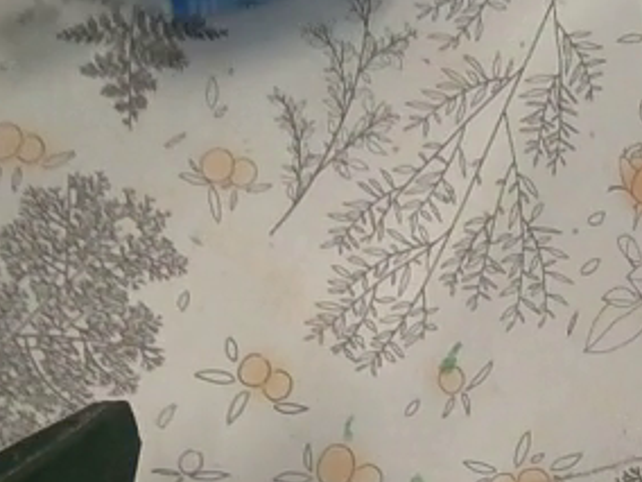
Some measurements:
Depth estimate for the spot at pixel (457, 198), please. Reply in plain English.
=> Somewhere near 0.273 meters.
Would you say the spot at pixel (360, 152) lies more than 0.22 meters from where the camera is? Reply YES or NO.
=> YES
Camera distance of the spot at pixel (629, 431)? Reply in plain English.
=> I'd say 0.266 meters.
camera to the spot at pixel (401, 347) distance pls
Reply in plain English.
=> 0.264 meters.
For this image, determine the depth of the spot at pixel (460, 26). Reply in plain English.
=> That's 0.282 meters.
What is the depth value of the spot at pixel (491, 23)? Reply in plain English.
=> Roughly 0.283 meters.
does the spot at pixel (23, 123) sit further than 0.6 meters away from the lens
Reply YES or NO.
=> NO
